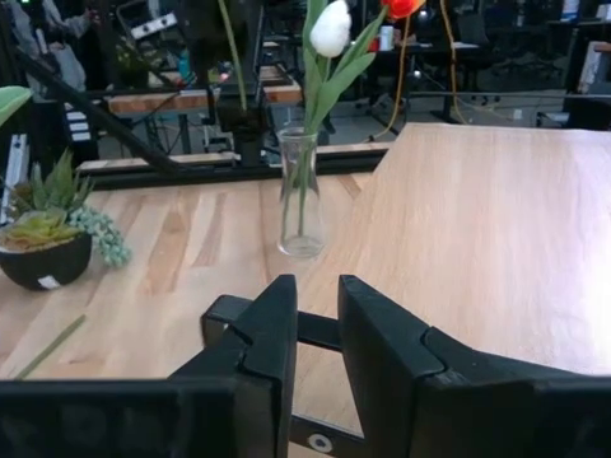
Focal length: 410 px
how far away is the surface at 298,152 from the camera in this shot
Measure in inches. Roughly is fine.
18 inches
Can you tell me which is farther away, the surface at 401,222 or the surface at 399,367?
The surface at 401,222
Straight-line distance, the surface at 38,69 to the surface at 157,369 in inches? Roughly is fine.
21 inches
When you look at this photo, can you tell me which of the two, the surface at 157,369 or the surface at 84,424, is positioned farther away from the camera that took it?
The surface at 157,369
